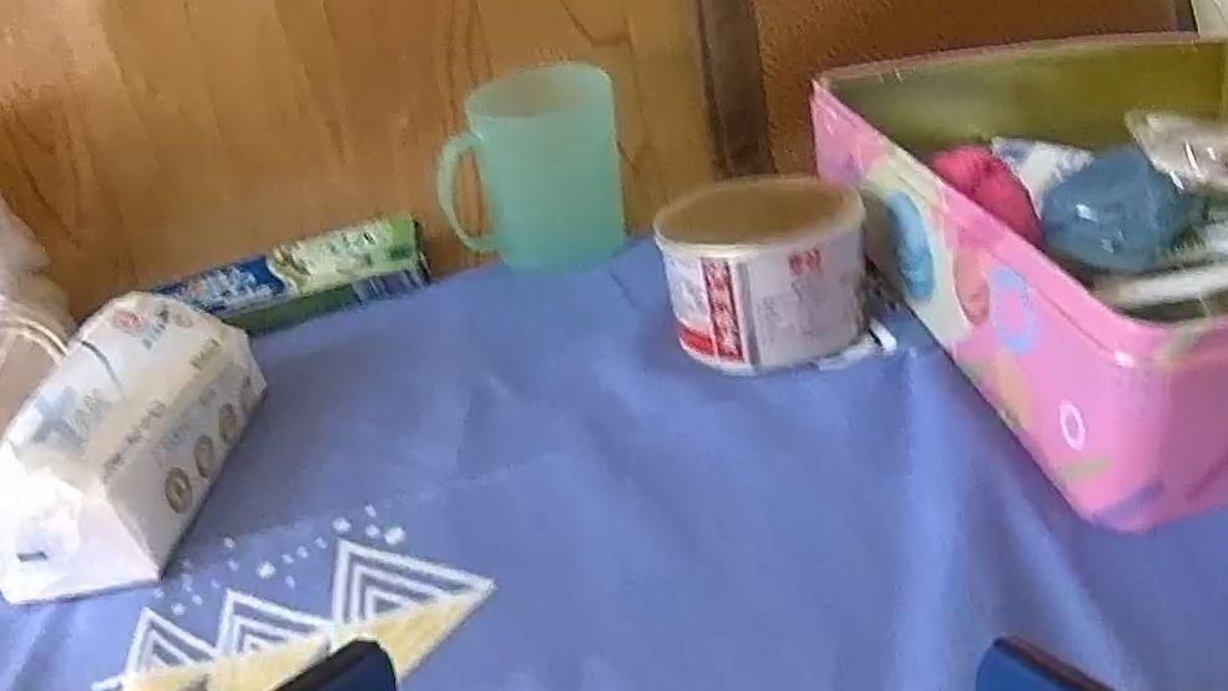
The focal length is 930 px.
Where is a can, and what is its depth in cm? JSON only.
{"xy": [761, 289], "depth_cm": 34.7}
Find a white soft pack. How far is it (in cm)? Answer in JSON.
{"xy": [116, 437], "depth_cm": 31.4}
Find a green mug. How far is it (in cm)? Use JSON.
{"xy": [542, 165], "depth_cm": 46.6}
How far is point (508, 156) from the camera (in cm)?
46.0
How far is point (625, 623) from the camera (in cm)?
26.3
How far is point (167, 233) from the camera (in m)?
0.533
